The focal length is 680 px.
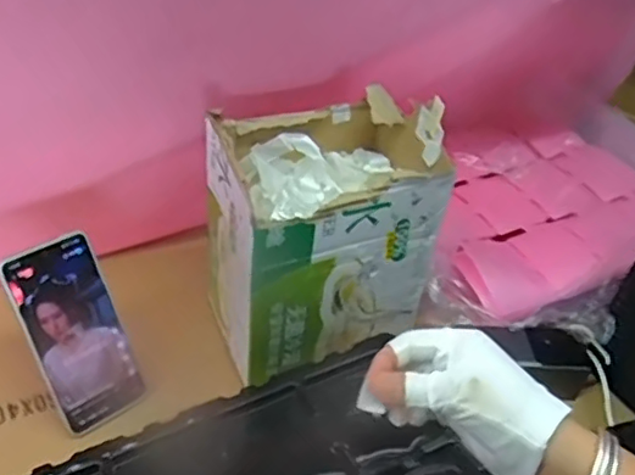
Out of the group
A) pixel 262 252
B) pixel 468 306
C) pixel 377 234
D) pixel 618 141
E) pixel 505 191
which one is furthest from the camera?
pixel 618 141

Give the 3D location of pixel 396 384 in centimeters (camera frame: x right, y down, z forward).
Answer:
(5.1, 9.5, 43.9)

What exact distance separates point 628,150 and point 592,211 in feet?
0.816

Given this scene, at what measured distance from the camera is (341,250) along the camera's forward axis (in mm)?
571

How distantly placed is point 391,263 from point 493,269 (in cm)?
15.1

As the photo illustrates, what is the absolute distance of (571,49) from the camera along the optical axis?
93.3 cm

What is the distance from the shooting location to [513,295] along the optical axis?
27.50 inches

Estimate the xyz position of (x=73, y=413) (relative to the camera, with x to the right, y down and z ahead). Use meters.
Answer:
(-0.215, 0.155, 0.591)

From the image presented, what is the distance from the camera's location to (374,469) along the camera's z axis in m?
0.516

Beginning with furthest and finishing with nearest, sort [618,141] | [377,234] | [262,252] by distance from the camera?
[618,141]
[377,234]
[262,252]

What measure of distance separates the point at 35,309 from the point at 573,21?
733mm

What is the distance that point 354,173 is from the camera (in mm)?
644

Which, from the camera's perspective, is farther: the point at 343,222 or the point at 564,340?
the point at 564,340

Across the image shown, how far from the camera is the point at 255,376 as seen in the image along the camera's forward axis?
0.615 m

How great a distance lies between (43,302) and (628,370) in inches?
22.21

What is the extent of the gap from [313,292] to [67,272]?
0.211 meters

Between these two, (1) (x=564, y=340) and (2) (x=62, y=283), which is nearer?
(2) (x=62, y=283)

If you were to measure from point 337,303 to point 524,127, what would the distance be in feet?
1.793

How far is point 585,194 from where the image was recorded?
0.860 meters

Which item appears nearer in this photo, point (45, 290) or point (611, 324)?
point (45, 290)

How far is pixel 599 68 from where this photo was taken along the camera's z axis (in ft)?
3.213

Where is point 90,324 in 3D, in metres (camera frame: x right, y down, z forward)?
(-0.197, 0.076, 0.589)

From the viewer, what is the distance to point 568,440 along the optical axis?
400mm
